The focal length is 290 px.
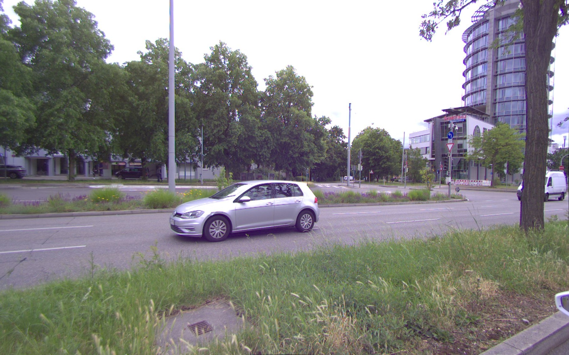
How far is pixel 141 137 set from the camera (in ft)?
103

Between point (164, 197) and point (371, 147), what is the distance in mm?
54768

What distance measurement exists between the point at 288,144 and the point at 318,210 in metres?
26.2

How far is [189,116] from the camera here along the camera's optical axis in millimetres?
30319

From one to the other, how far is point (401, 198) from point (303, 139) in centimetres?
1583

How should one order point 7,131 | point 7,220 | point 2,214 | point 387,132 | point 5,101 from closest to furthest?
point 7,220
point 2,214
point 5,101
point 7,131
point 387,132

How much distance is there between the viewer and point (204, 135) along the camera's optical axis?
32.8 meters

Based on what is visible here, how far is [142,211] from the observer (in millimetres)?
12140

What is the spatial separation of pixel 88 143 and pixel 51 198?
1595cm

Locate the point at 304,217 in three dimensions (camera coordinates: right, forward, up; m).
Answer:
(0.51, 8.33, -1.04)

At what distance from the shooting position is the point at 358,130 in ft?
252

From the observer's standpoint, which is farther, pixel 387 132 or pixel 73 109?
pixel 387 132

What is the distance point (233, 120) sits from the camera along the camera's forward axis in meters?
31.5

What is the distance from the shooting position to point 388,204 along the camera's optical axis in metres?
17.3

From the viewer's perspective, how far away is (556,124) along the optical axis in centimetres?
1381

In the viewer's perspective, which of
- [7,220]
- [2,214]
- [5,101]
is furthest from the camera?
[5,101]

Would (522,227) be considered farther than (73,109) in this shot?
No

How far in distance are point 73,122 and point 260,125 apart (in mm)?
17953

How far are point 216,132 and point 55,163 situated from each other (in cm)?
3435

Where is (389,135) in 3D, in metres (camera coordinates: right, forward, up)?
(24.84, 70.51, 10.23)

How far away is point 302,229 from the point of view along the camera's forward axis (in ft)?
27.6

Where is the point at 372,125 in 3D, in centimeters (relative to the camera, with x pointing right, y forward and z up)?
(2220, 7573, 1358)
